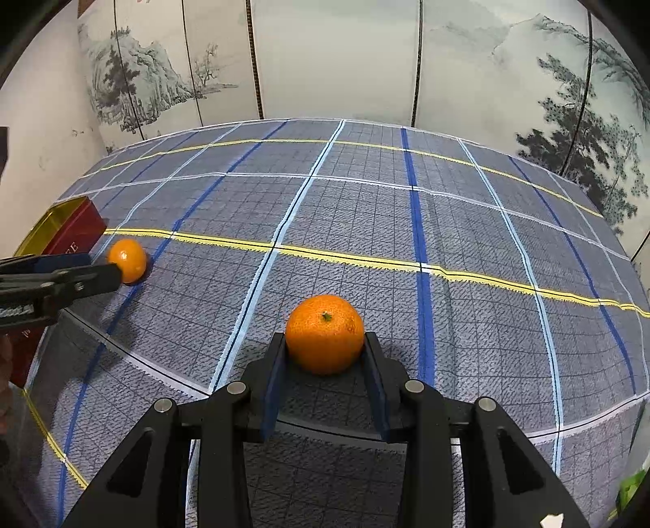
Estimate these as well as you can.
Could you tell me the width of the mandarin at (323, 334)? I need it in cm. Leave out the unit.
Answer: 3.5
